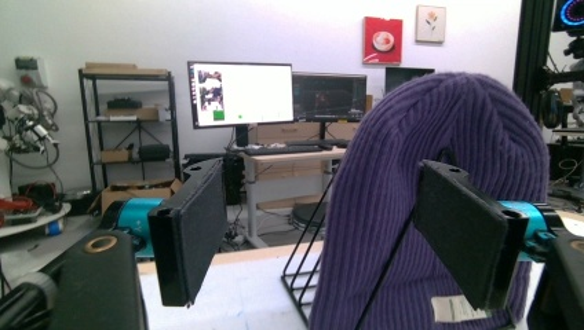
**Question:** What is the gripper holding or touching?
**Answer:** Nothing clearly gripped; a knit hat is by the right finger

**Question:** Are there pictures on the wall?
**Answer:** Yes

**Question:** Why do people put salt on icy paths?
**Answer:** Salt lowers the freezing point of water, so it helps the ice melt.

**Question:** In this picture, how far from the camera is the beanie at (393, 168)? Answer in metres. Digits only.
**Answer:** 0.22

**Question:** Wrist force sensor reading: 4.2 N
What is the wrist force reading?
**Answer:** 4.2 N

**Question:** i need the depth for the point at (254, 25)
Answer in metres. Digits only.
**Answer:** 3.00

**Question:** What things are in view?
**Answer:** Knit hat, wire rack, monitors, desk, shelves, boxes, wall pictures

